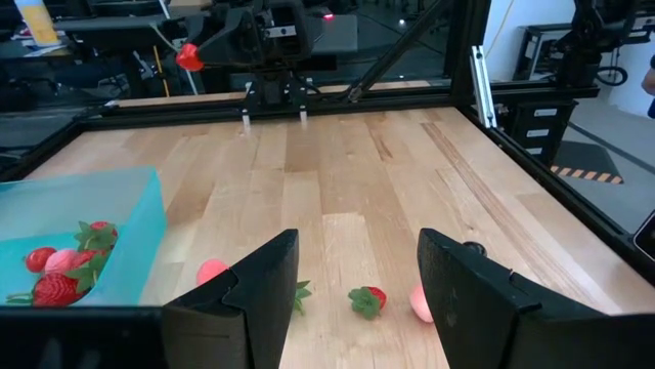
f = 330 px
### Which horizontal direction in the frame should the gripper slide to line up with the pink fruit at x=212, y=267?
left

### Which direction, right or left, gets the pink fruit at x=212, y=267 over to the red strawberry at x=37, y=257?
left

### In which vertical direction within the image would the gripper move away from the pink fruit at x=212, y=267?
up

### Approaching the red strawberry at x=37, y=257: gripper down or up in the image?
down

